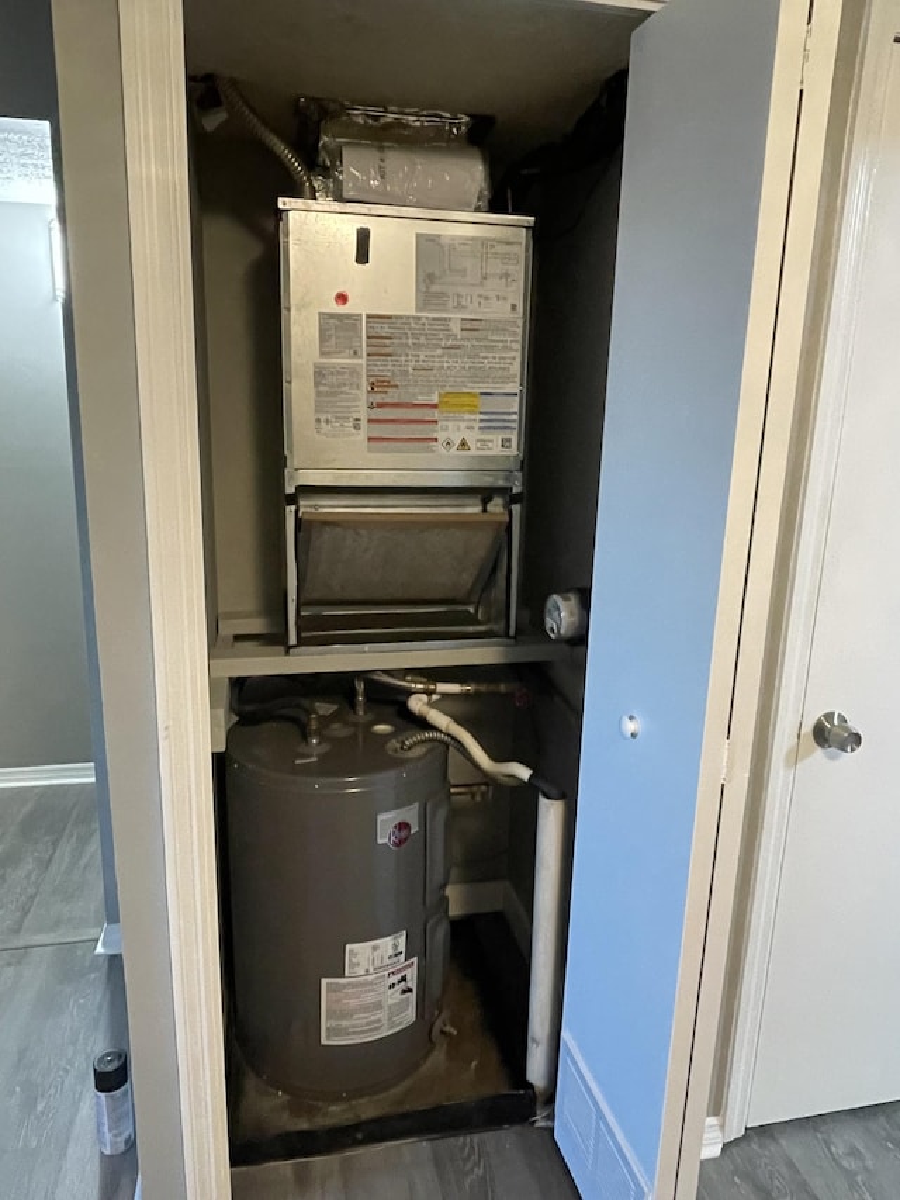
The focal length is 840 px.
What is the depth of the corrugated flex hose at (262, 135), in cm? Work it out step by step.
Endpoints: (215, 78), (315, 194)
Physical size ≈ 28.4 cm
Size in the image = sqrt((315 - 215)^2 + (194 - 78)^2) = 153 px
Distance = focal length * physical size / size in the image = 840 * 28.4 / 153 = 155.9 cm
